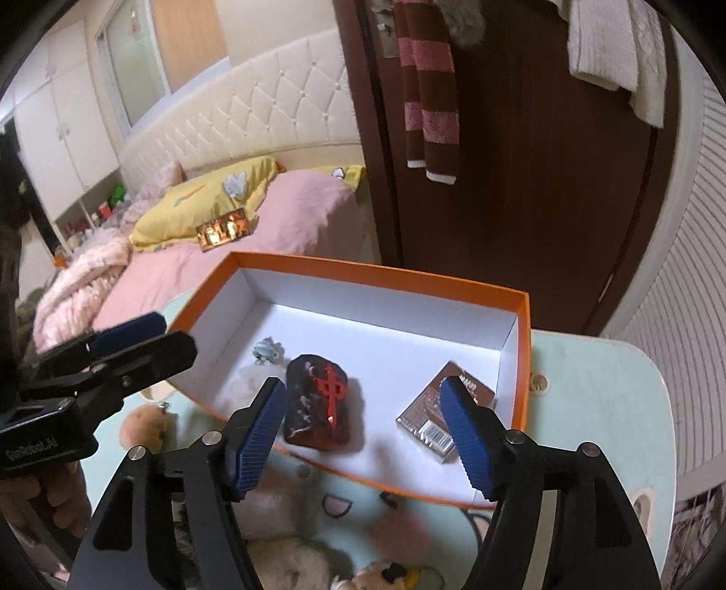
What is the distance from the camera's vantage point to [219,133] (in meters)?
0.766

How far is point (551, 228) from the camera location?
22.18 inches

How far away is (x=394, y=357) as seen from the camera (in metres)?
0.215

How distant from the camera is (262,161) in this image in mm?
718

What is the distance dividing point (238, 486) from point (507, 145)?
67.9 cm

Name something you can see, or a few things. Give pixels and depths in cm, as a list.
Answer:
- dark case (323, 403): 15.7 cm
- orange box (523, 363): 13.0 cm

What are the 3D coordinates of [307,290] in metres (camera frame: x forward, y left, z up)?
(0.231, 0.046, 0.016)

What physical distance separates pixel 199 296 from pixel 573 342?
0.319 meters

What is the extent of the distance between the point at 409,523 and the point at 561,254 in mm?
726

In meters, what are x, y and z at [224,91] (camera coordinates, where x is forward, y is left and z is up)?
(0.623, 0.446, 0.707)

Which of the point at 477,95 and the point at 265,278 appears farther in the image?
the point at 477,95

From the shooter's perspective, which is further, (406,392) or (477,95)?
(477,95)

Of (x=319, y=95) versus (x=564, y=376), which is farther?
(x=319, y=95)

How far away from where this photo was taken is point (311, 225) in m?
0.583

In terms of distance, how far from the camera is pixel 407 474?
15.4 cm

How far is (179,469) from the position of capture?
2.41 inches

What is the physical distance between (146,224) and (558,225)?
1.234 metres

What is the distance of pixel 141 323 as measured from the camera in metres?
0.143
